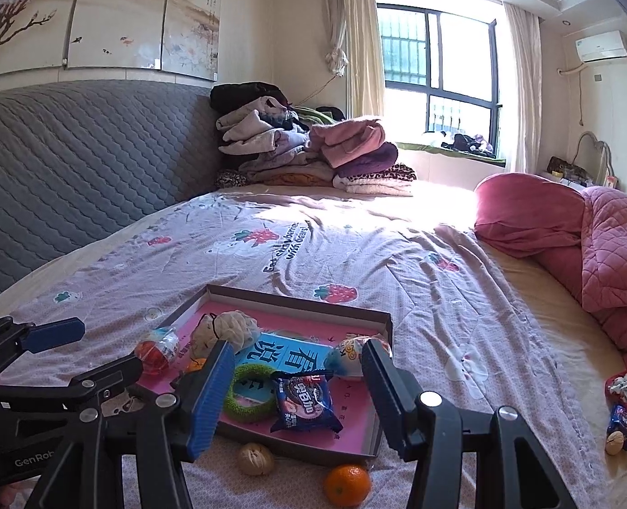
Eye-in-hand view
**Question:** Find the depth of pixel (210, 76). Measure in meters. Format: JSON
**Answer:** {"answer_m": 1.520}

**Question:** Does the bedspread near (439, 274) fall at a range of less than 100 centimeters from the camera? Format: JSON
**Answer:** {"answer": true}

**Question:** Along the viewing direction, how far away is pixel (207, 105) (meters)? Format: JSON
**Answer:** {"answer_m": 1.292}

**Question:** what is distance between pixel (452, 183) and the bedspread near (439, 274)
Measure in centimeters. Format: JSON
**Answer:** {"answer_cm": 245.3}

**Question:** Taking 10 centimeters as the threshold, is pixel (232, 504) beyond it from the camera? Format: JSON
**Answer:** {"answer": true}

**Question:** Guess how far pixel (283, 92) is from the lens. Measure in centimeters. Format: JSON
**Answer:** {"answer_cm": 248.5}

